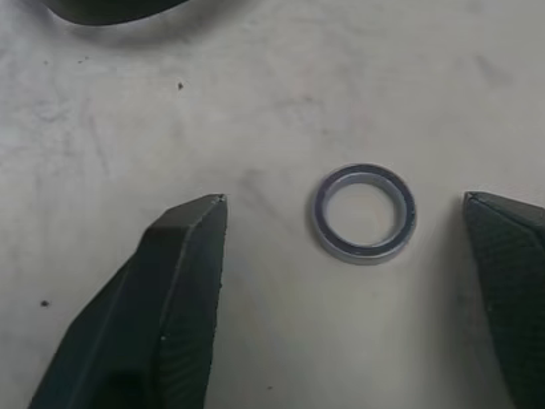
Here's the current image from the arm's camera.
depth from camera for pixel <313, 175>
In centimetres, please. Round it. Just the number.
11
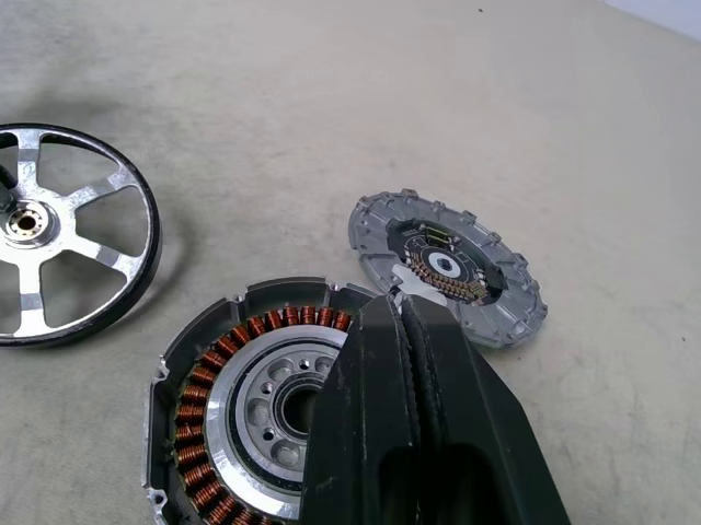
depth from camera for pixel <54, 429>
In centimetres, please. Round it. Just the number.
13
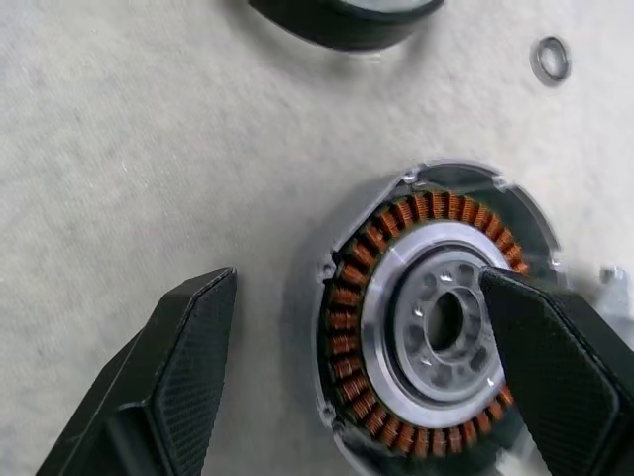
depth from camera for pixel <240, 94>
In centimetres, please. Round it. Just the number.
11
